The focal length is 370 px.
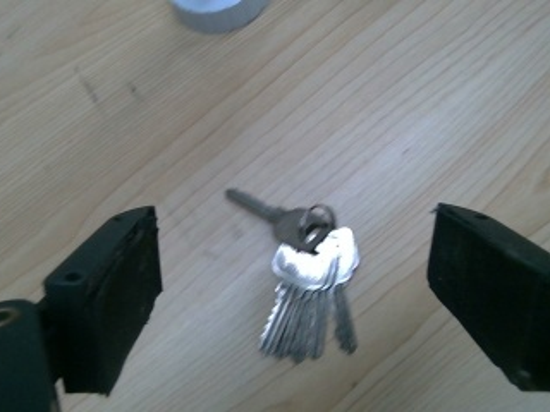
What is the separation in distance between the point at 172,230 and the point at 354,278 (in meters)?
0.087

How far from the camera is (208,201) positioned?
0.178 m

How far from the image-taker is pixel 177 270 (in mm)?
172

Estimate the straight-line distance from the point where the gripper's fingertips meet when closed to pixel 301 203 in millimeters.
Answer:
60

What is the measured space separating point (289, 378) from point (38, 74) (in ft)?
0.710

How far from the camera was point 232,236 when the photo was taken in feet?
0.566

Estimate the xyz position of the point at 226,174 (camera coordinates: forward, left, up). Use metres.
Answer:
(0.181, 0.024, 0.015)

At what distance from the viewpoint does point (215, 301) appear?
166mm

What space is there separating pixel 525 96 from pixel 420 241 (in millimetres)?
82

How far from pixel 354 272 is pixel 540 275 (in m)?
0.096

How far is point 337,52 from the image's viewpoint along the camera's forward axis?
190 mm

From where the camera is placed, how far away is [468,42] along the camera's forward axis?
0.599ft

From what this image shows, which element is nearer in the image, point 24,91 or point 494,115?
point 494,115

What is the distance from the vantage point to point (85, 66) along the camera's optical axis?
0.209 m

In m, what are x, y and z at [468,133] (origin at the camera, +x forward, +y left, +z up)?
(0.171, -0.087, 0.033)

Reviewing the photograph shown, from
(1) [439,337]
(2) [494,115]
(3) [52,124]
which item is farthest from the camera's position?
(3) [52,124]

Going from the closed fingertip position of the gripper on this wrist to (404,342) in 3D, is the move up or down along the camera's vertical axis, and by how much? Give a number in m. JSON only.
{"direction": "down", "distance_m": 0.047}

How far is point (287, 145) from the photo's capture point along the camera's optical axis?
181 millimetres

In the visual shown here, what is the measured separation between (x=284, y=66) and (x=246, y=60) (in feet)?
0.068

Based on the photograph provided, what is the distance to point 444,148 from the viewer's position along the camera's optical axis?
0.560ft

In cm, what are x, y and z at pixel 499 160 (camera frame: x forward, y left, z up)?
(16.6, -9.7, 2.0)

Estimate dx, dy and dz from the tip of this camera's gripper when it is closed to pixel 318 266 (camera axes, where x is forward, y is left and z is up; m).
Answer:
(0.046, -0.015, -0.018)

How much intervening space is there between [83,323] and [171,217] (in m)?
0.117

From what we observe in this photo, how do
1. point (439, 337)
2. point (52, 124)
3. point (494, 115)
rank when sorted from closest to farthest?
1. point (439, 337)
2. point (494, 115)
3. point (52, 124)

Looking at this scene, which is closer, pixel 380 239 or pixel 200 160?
pixel 380 239

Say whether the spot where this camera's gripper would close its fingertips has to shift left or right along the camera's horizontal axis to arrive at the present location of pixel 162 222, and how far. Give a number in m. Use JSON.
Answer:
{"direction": "left", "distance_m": 0.058}

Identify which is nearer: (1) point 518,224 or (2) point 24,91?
(1) point 518,224
